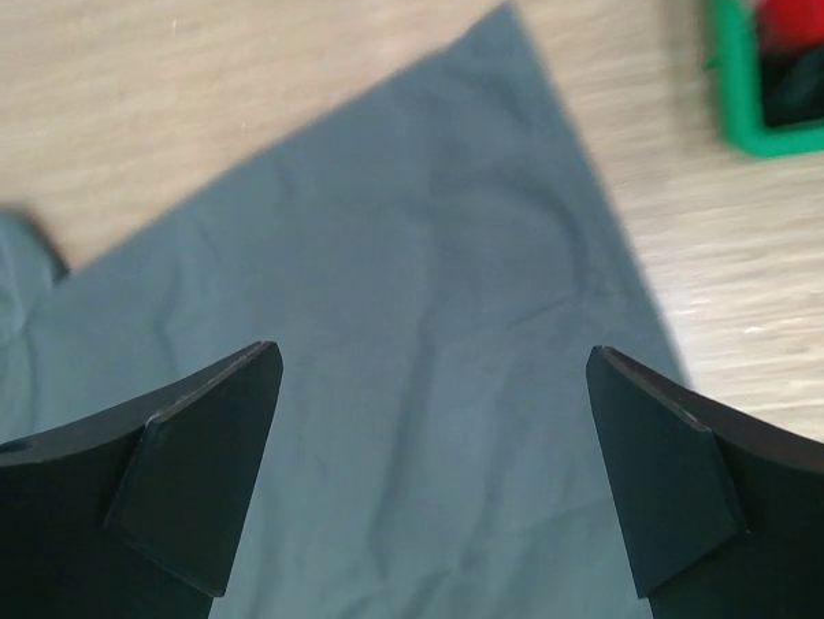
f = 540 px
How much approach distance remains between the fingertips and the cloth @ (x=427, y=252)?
Something like 17.2 cm.
